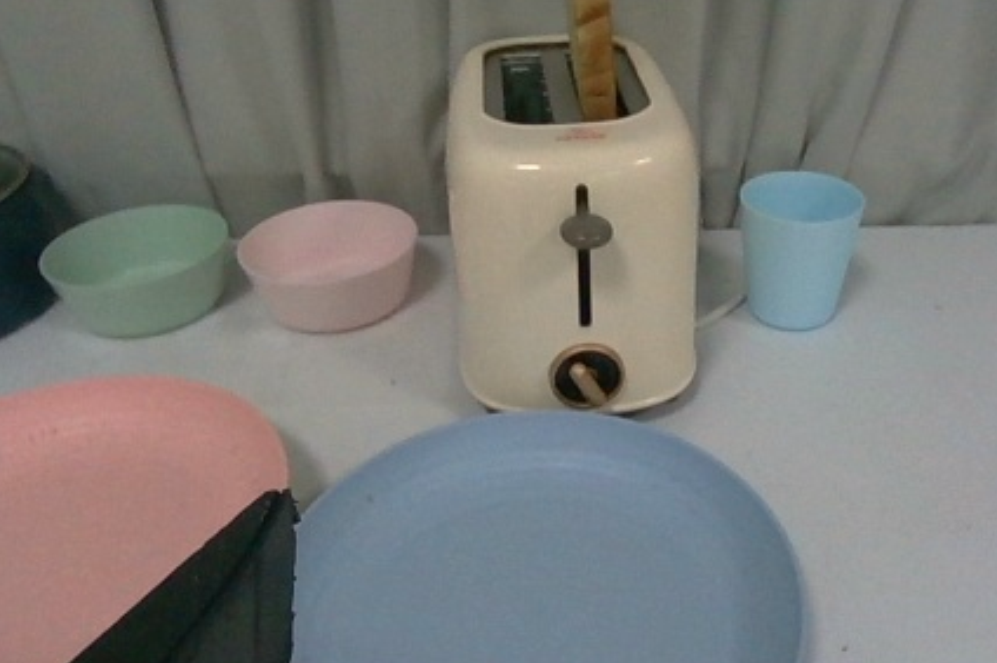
On the wrist cam picture, the blue plate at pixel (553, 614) is away from where the fingers aim, vertically, by 25.7 cm down.
In the photo, the blue plate is found to the left of the gripper.
